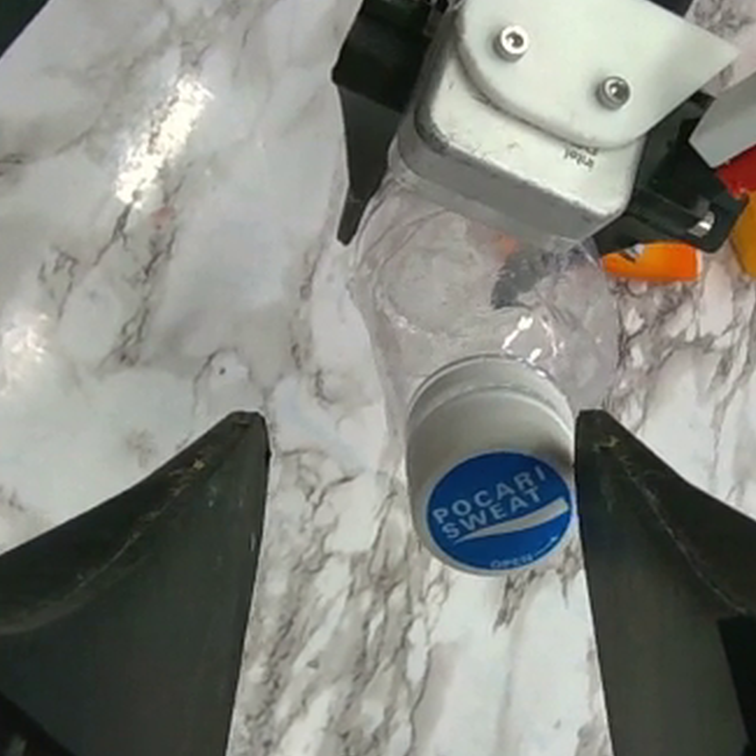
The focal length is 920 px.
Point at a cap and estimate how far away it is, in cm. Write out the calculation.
Location: (487, 424)
Endpoints: (490, 357), (490, 573)
Apparent size = 573 - 357 = 216 px
Physical size ~ 3.7 cm
Depth = focal length * physical size / apparent size = 920 * 3.7 / 216 = 15.8 cm
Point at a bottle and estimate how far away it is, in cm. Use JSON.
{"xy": [491, 326], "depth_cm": 18.5}
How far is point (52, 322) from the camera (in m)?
0.387
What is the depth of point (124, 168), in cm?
41.0
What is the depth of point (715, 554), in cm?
8.7
